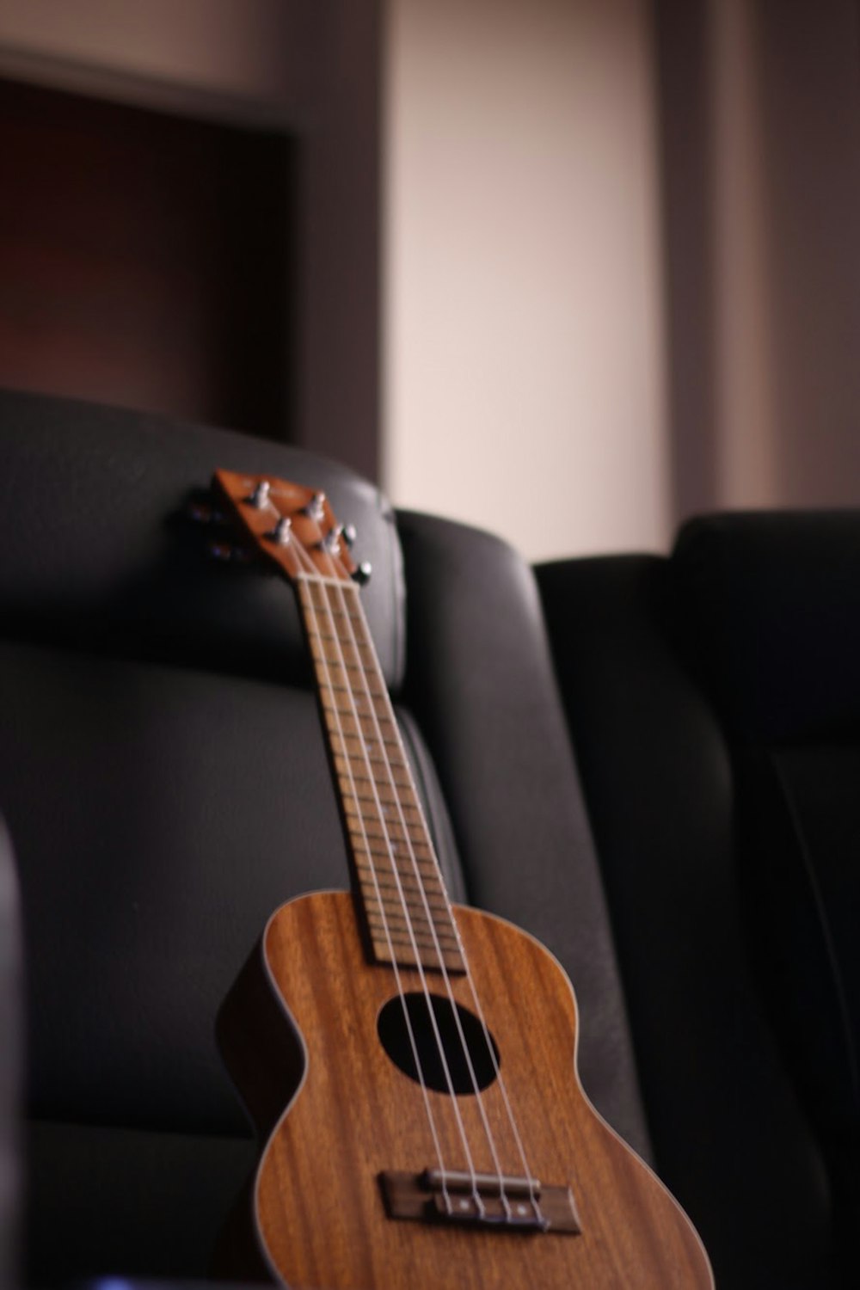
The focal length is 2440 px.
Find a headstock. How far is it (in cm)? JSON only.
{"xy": [286, 526], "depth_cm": 137.0}
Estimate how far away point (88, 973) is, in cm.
124.0
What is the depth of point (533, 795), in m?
1.433
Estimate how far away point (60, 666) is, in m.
1.332
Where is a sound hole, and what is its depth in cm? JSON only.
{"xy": [431, 1042], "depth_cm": 113.7}
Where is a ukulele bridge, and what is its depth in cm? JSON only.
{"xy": [480, 1200], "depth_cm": 104.5}
